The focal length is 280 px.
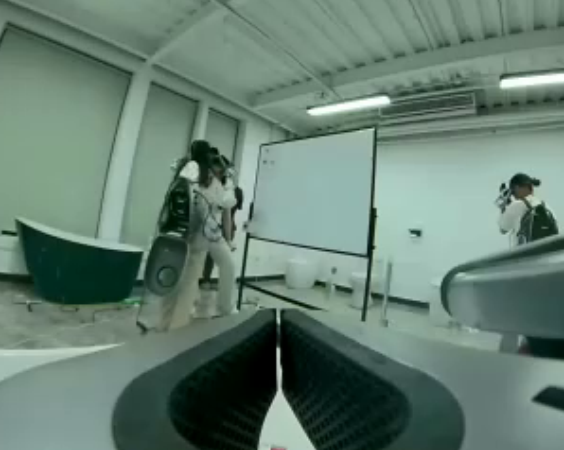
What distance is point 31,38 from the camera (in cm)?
232.4

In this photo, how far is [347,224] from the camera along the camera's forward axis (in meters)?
2.40

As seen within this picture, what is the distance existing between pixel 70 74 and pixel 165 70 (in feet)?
4.55

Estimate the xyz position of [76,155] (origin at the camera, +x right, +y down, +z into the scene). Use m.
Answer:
(-2.666, -0.814, 3.143)

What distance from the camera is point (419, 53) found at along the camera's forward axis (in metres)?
3.03

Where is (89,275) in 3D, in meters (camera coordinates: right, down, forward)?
(-2.107, 0.615, 2.841)

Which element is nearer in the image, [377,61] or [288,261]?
[377,61]

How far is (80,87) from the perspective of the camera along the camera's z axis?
9.732 feet

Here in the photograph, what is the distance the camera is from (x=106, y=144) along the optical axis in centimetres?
341.1

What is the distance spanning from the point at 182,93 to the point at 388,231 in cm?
432.9

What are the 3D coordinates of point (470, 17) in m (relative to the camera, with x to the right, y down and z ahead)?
(2.053, -2.129, 2.230)

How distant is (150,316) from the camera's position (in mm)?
2746

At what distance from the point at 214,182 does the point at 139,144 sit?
6.441ft

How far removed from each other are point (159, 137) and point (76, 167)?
1293 millimetres

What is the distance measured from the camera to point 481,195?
4242mm

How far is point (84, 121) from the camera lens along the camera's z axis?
122.75 inches

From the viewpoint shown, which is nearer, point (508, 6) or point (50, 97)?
point (508, 6)

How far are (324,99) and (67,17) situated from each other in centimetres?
385.8

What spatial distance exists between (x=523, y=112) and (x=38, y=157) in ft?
23.10

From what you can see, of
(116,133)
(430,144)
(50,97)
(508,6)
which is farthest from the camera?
(430,144)

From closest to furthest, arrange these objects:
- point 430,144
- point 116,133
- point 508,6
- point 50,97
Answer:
point 508,6 < point 50,97 < point 116,133 < point 430,144

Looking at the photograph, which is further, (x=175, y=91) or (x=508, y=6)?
(x=175, y=91)

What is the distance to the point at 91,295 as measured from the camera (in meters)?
2.90
